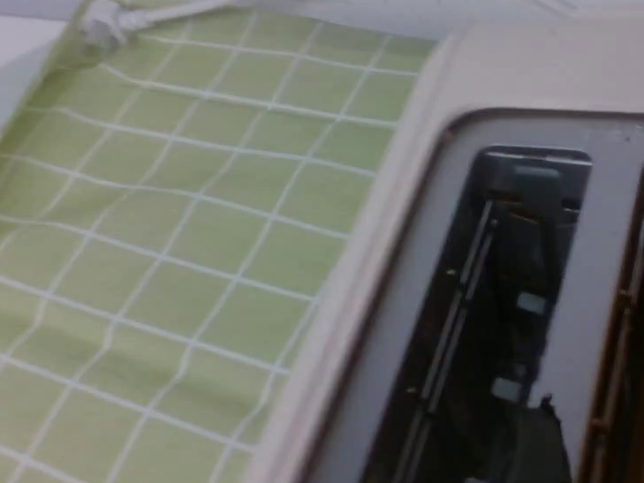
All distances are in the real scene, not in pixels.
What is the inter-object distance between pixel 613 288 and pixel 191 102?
1.304 feet

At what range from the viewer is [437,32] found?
492 mm

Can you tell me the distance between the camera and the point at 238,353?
39.1 centimetres

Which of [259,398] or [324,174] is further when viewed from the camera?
[324,174]

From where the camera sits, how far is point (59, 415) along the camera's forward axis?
1.333ft

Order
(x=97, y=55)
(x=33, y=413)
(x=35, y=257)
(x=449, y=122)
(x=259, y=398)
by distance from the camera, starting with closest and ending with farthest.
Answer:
(x=449, y=122) < (x=259, y=398) < (x=33, y=413) < (x=35, y=257) < (x=97, y=55)

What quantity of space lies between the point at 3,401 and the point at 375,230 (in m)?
0.298

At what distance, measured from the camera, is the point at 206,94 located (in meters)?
0.525

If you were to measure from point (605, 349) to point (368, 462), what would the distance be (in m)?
0.055

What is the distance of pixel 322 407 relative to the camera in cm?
17.2

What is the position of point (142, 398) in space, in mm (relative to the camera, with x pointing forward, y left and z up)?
(395, 85, -75)

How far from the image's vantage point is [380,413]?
171 millimetres

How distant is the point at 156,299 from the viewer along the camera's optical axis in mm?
431

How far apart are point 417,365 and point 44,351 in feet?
0.997

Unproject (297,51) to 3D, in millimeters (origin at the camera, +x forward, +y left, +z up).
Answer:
(520, 15, 120)

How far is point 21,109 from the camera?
58.0cm

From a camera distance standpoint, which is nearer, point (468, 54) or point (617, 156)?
point (617, 156)

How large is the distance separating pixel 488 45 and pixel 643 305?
8.7 centimetres

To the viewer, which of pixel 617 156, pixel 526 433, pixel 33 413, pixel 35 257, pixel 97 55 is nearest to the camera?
pixel 526 433

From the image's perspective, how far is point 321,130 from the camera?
1.536ft

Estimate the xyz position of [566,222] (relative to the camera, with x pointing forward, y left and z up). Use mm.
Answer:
(210, -65, 5)

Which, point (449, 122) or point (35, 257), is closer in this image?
point (449, 122)

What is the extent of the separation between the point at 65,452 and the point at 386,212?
258mm
